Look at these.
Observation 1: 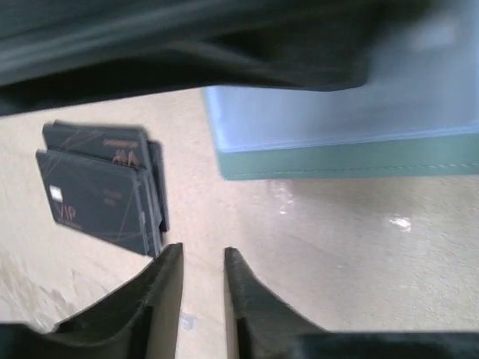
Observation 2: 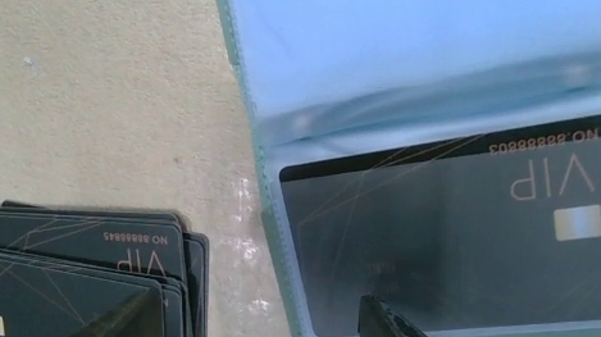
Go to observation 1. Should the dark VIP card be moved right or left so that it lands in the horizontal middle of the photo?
Right
